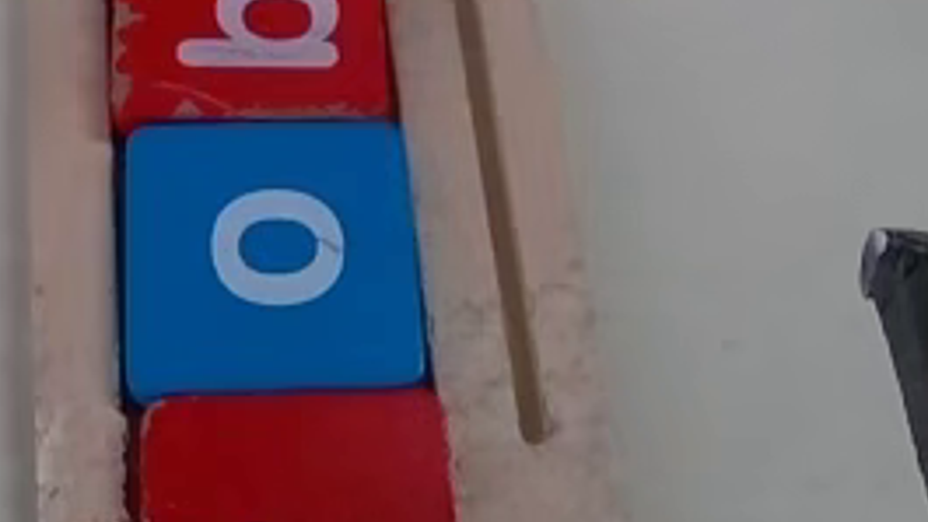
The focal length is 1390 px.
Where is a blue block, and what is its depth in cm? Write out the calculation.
Position in the image: (267, 232)
Opposite edges: (125, 265), (415, 248)
Apparent size = √((415 - 125)² + (265 - 248)²) = 290 px
True size ≈ 3.0 cm
Depth = focal length × true size / apparent size = 1390 × 3.0 / 290 = 14.4 cm
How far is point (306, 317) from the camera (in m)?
0.142
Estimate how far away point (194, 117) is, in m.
0.151
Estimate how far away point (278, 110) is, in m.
0.151
